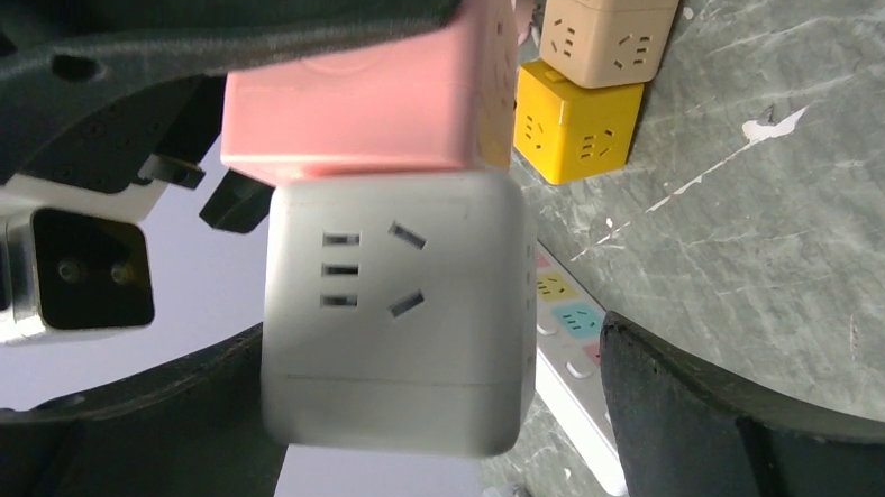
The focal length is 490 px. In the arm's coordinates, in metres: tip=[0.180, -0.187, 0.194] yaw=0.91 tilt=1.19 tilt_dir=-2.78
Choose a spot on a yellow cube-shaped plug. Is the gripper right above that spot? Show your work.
Yellow cube-shaped plug: at (573, 119)
Spot straight below the gripper: (825, 239)
Offset right in the image ≈ -0.122 m
Offset up in the image ≈ 0.043 m
Image right, in the arm's axes = (cos(yaw), sin(yaw)) = (cos(0.91), sin(0.91)) = (0.614, 0.790)
Image up, in the arm's axes = (-sin(yaw), cos(yaw)) = (-0.790, 0.614)
Move = offset right * image right + offset up * image up = -0.122 * (0.614, 0.790) + 0.043 * (-0.790, 0.614) = (-0.109, -0.070) m
Target = tip + move = (0.180, -0.187) + (-0.109, -0.070) = (0.071, -0.257) m
Length of the move = sqrt((-0.109)^2 + (-0.070)^2) = 0.130 m
Lined up (within 0.02 m)? 0.130 >= 0.02, so no
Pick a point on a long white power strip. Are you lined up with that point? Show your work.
Long white power strip: at (569, 314)
Spot straight below the gripper: (825, 239)
Offset right in the image ≈ -0.139 m
Offset up in the image ≈ -0.101 m
Image right, in the arm's axes = (cos(yaw), sin(yaw)) = (cos(0.91), sin(0.91)) = (0.614, 0.790)
Image up, in the arm's axes = (-sin(yaw), cos(yaw)) = (-0.790, 0.614)
Move = offset right * image right + offset up * image up = -0.139 * (0.614, 0.790) + (-0.101) * (-0.790, 0.614) = (-0.006, -0.172) m
Target = tip + move = (0.180, -0.187) + (-0.006, -0.172) = (0.174, -0.359) m
Length of the move = sqrt((-0.006)^2 + (-0.172)^2) = 0.172 m
Lined up (within 0.02 m)? 0.172 >= 0.02, so no
